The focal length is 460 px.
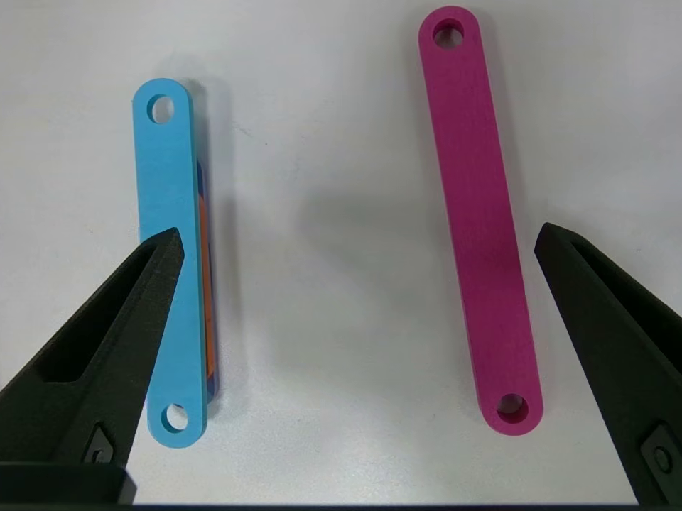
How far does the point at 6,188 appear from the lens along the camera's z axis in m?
0.169

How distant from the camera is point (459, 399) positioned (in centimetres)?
14.6

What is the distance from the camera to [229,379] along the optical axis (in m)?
0.157

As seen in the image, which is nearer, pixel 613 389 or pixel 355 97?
pixel 613 389

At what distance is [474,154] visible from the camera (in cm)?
13.8

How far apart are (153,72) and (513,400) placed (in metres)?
0.160

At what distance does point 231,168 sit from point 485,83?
0.084 m

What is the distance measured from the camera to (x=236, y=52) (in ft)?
0.508

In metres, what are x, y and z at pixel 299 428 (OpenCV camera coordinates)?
(-0.014, 0.058, 0.154)

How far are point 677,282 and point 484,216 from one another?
0.192ft

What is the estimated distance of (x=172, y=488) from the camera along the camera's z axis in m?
0.161

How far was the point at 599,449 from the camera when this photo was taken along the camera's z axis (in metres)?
0.140

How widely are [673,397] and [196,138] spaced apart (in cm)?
14.7

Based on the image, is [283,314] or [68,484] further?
[283,314]

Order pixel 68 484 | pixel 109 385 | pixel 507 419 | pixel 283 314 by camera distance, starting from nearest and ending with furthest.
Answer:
pixel 68 484, pixel 109 385, pixel 507 419, pixel 283 314

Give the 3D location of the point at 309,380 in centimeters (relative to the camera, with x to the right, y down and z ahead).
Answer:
(-1.1, 4.1, 15.3)

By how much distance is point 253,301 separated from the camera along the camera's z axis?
0.156m

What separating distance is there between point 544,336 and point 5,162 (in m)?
0.200

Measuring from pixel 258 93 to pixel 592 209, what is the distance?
111 millimetres

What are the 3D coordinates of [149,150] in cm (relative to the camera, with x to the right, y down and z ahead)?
(-6.2, -3.4, 14.7)

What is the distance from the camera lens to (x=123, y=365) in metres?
0.088

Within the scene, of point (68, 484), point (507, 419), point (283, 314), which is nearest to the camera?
point (68, 484)
